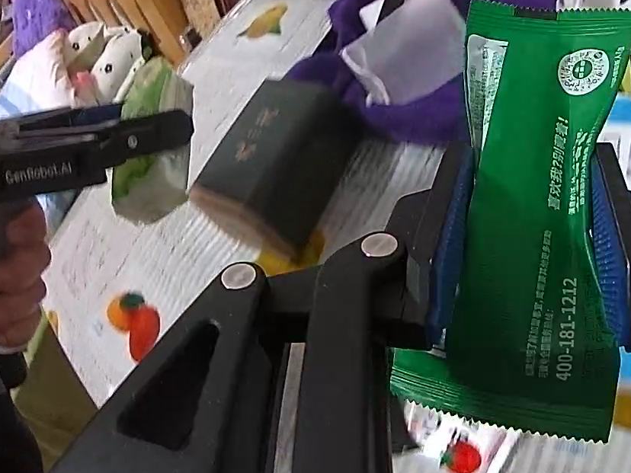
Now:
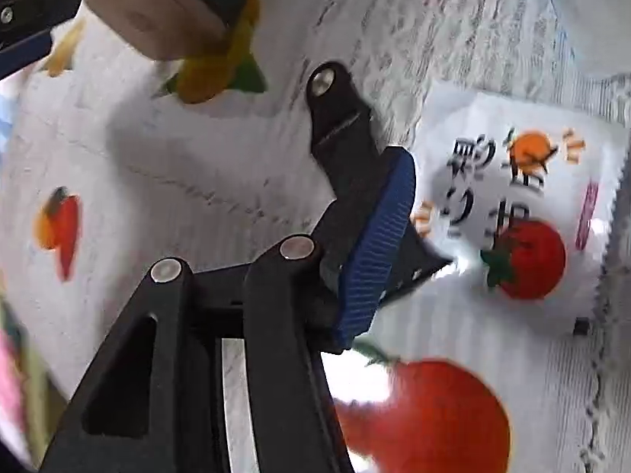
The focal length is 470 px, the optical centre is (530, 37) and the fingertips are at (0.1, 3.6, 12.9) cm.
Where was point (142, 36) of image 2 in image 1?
[230, 231]
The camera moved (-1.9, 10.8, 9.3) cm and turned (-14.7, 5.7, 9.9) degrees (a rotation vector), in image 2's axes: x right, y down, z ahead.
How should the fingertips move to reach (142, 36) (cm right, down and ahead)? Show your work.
In image 1: (230, 231)
Lens distortion: too large to triangulate
Depth by eye ≈ 18.3 cm
Right of the camera ≈ -20.2 cm
Down from the camera ≈ -0.1 cm
From the fingertips = (right, down, depth) - fingertips = (-20.2, -0.1, 18.3) - (0.1, 3.6, 12.9) = (-20.3, -3.7, 5.4) cm
Is that point where the fingertips would close? no
